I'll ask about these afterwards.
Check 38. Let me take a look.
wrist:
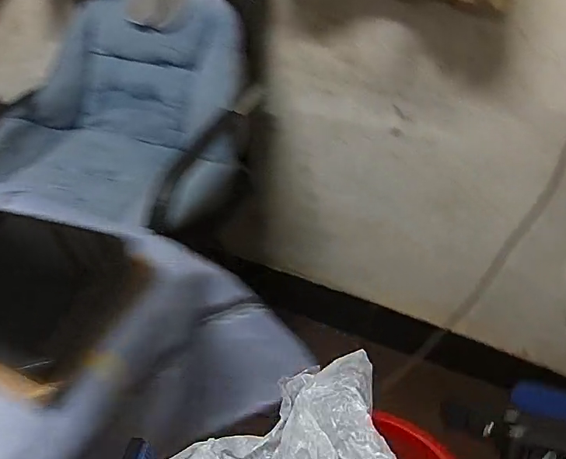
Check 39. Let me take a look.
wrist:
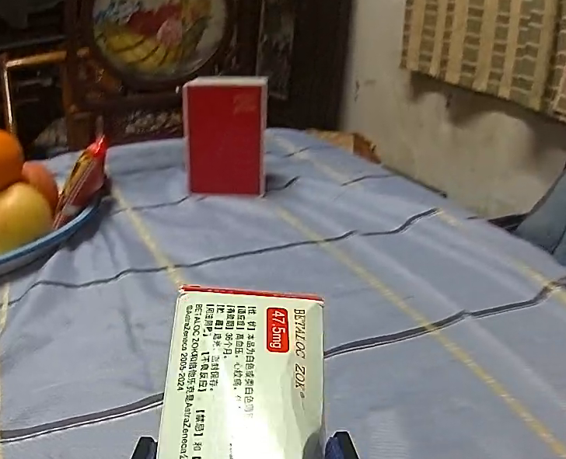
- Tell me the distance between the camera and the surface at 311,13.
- 70.1 in.
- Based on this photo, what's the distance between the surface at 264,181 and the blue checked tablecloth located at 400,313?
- 13.1 in.
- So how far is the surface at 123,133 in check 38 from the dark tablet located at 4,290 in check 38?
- 33.4 in.
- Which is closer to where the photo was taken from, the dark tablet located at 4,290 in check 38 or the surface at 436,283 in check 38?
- The dark tablet located at 4,290 in check 38.
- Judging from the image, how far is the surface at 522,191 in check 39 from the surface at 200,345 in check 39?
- 53.0 in.
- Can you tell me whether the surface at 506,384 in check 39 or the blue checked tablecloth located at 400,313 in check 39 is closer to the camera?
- The surface at 506,384 in check 39.
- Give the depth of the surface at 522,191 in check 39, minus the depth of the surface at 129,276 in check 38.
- 41.8 in.
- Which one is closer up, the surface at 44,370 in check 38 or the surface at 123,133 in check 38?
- The surface at 44,370 in check 38.
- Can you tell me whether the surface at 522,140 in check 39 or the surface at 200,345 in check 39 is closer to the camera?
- The surface at 200,345 in check 39.
